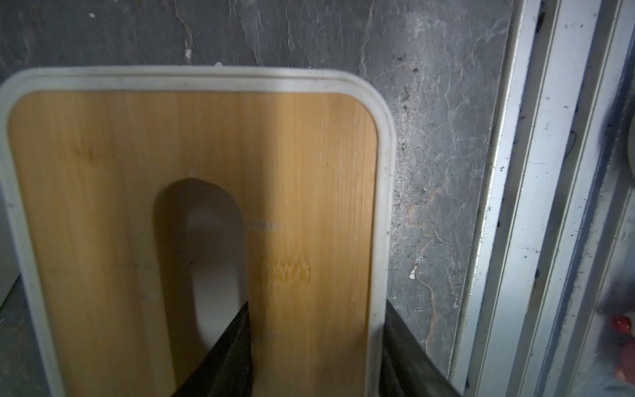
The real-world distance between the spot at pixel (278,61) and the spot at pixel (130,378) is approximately 14.3 cm.
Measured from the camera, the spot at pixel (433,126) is 12.2 cm away.
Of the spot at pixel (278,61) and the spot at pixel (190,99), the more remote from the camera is the spot at pixel (278,61).
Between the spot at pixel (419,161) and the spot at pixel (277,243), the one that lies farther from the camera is the spot at pixel (419,161).
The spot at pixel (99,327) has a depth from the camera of 7.8 cm.
